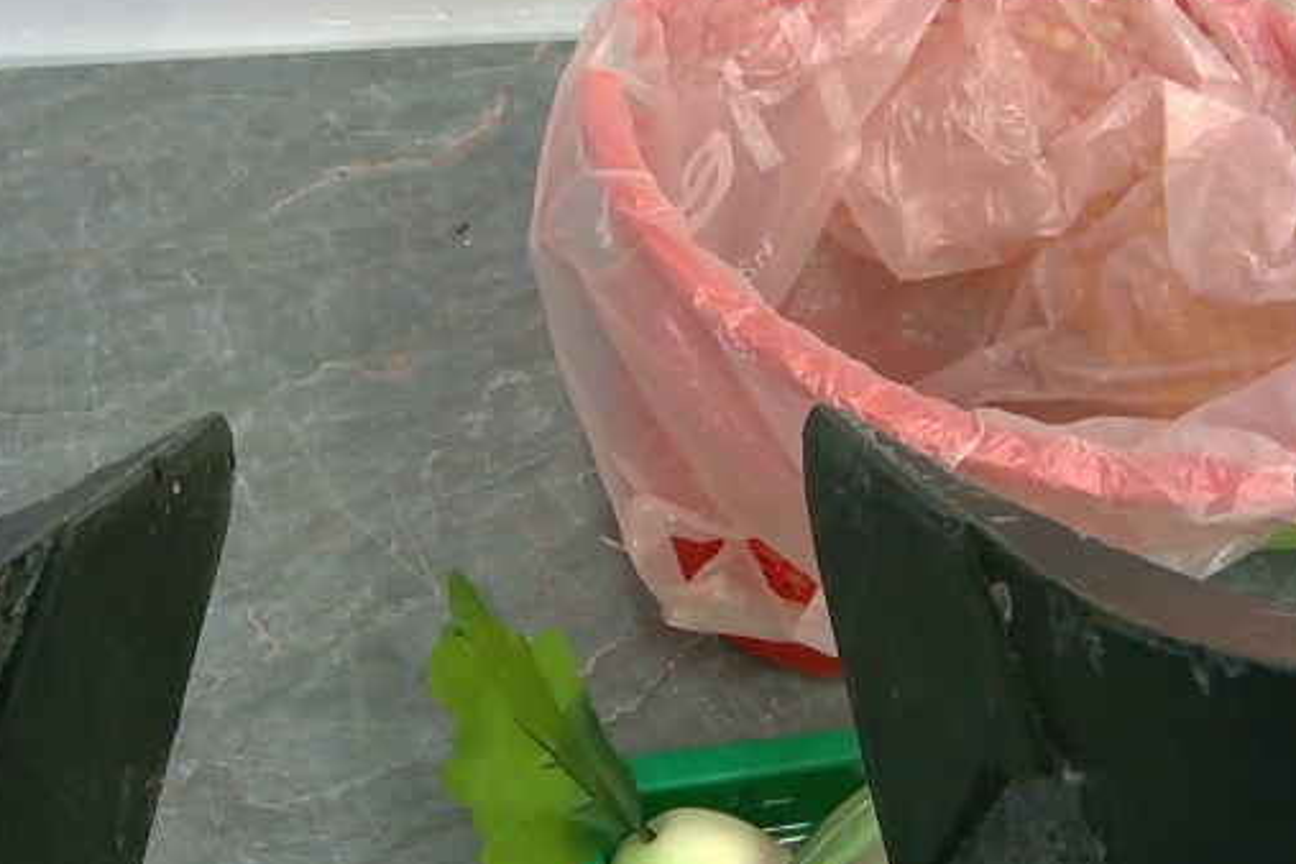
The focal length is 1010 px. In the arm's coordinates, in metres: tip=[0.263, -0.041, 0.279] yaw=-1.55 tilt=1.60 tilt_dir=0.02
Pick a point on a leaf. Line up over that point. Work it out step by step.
Leaf: pixel (550, 793)
Spot straight below the gripper: (504, 776)
Error right in the picture ≈ 0.013 m
Error up in the picture ≈ 0.002 m
Picture right, in the arm's axes = (cos(yaw), sin(yaw)) = (cos(-1.55), sin(-1.55)) = (0.021, -1.000)
Picture up, in the arm's axes = (-sin(yaw), cos(yaw)) = (1.000, 0.021)
Move = error right · picture right + error up · picture up = 0.013 · (0.021, -1.000) + 0.002 · (1.000, 0.021) = (0.002, -0.013) m
Target = tip + move = (0.263, -0.041) + (0.002, -0.013) = (0.265, -0.054) m
Distance to move = √(0.002² + (-0.013)²) = 0.013 m
Lined up before moving (within 0.02 m)? 0.013 < 0.02, so yes
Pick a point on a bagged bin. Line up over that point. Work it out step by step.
Bagged bin: pixel (936, 162)
Spot straight below the gripper: (504, 776)
Error right in the picture ≈ 0.155 m
Error up in the picture ≈ 0.197 m
Picture right, in the arm's axes = (cos(yaw), sin(yaw)) = (cos(-1.55), sin(-1.55)) = (0.021, -1.000)
Picture up, in the arm's axes = (-sin(yaw), cos(yaw)) = (1.000, 0.021)
Move = error right · picture right + error up · picture up = 0.155 · (0.021, -1.000) + 0.197 · (1.000, 0.021) = (0.200, -0.151) m
Target = tip + move = (0.263, -0.041) + (0.200, -0.151) = (0.463, -0.192) m
Distance to move = √(0.200² + (-0.151)²) = 0.251 m
Lined up before moving (within 0.02 m)? 0.251 ≥ 0.02, so no
